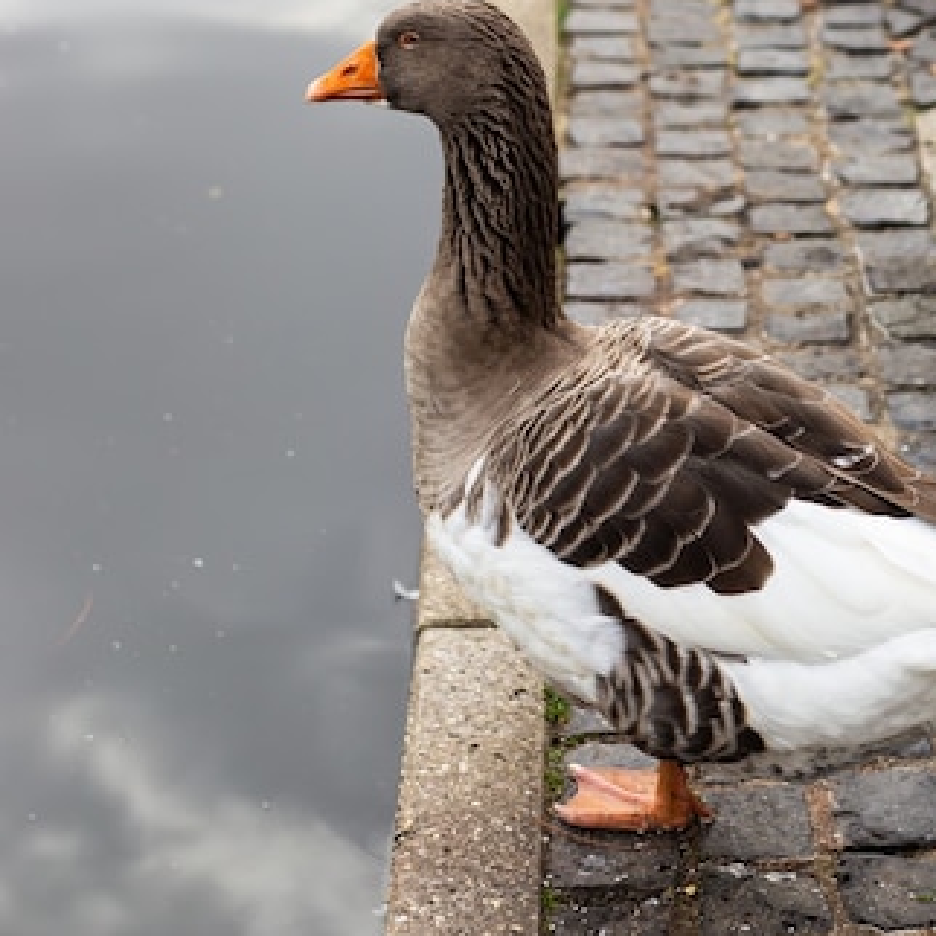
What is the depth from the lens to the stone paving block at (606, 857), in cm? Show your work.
Edges: (546, 855), (681, 866)
True span across the line of sight ≈ 23.2 cm
Span in the image = √((681 − 546)² + (866 − 855)²) = 135 px
Focal length ≈ 2360 px
Depth = focal length × true span ÷ span in the image = 2360 × 23.2 ÷ 135 = 405.6 cm
